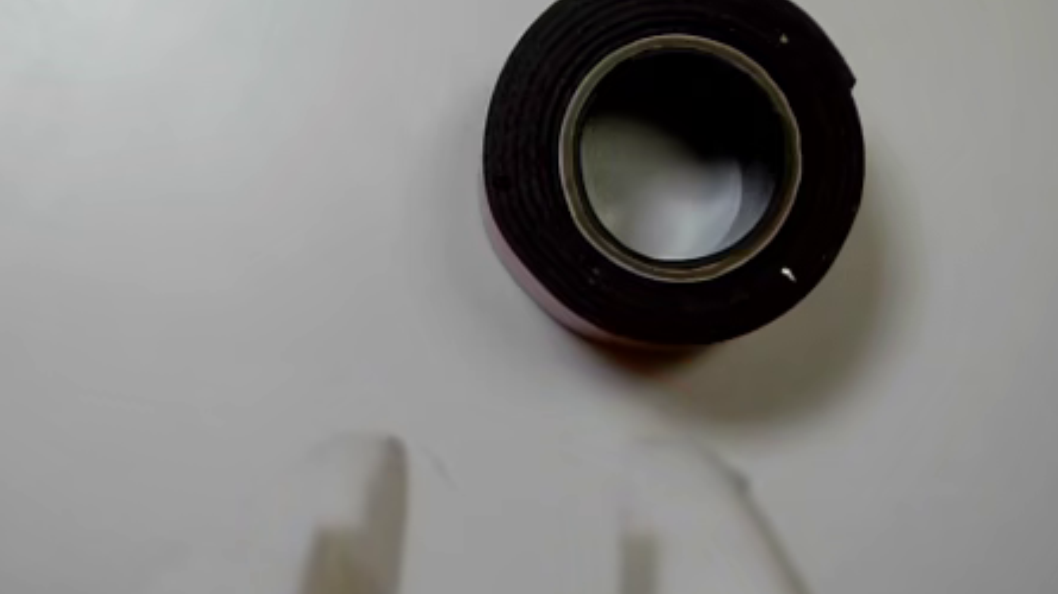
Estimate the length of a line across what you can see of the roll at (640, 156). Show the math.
Actual size ≈ 10.1 cm
Edges: (483, 156), (864, 156)
Size in the image = 864 − 483 = 381 px
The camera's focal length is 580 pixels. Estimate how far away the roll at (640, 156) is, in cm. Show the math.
Depth = focal length × actual size ÷ size in the image = 580 × 10.1 ÷ 381 = 15.4 cm
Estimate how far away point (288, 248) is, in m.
0.17
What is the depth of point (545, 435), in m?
0.17
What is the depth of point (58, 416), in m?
0.17
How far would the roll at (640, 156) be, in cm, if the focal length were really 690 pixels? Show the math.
Depth = focal length × actual size ÷ size in the image = 690 × 10.1 ÷ 381 = 18.3 cm
